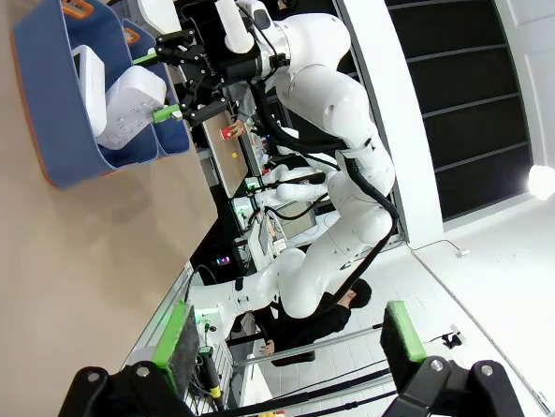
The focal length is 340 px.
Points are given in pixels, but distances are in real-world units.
* **the spot at (504, 319)–the spot at (408, 201) distance:** 234 centimeters.
* **depth at the spot at (41, 252):** 32 centimeters.
* **the spot at (530, 389) z distance from camera:** 164 centimeters.
* **nearest pick (the spot at (408, 201), the spot at (234, 384)):** The spot at (234, 384).
* **farther from viewpoint the spot at (504, 319) vs the spot at (464, 247):** The spot at (464, 247).
* **distance from the spot at (430, 201) to the spot at (234, 384):** 418 centimeters.
* **viewer distance to the spot at (430, 201):** 449 centimeters.
